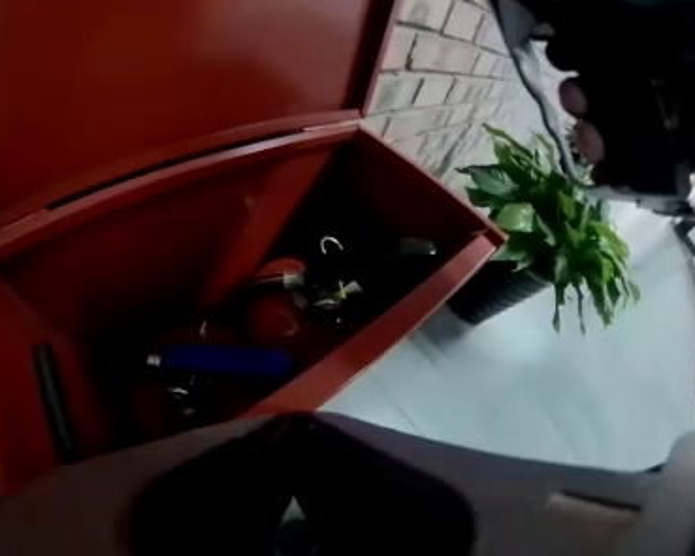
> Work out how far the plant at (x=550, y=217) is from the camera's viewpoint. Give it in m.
0.60 m
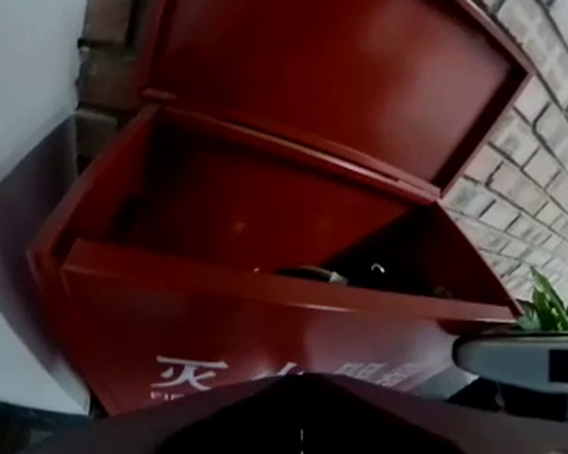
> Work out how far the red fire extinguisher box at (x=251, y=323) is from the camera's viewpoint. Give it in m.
0.12 m
